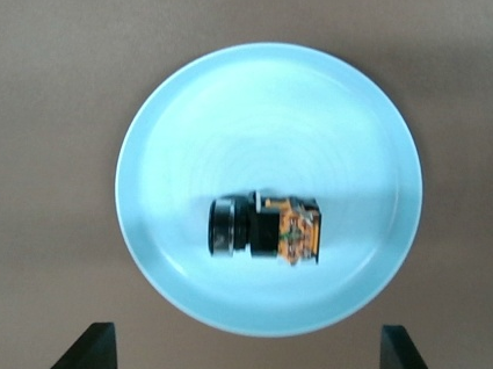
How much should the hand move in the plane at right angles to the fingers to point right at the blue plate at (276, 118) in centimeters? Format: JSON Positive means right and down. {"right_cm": 1.0, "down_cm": -8.9}
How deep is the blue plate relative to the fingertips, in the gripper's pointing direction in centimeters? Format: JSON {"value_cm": 11.9}
